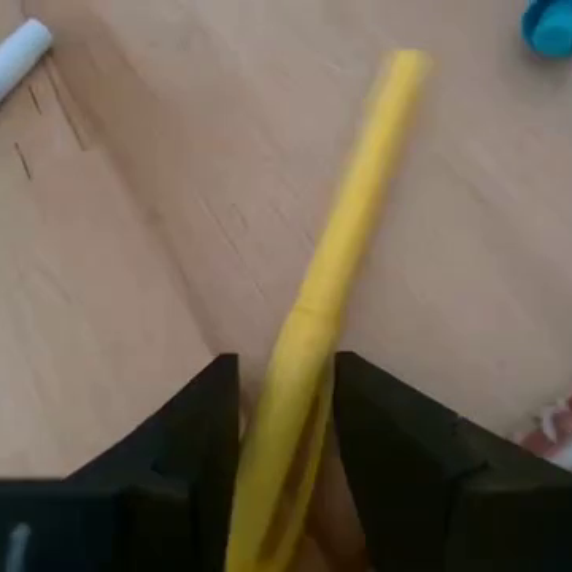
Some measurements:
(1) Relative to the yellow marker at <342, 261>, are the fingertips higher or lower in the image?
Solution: lower
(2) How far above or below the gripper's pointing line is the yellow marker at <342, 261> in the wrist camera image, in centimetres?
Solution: up 2.3
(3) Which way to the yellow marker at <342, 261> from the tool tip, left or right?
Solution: right
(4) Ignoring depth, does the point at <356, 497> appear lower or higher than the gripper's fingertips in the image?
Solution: lower
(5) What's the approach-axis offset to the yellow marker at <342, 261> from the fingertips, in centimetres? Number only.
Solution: 1.0
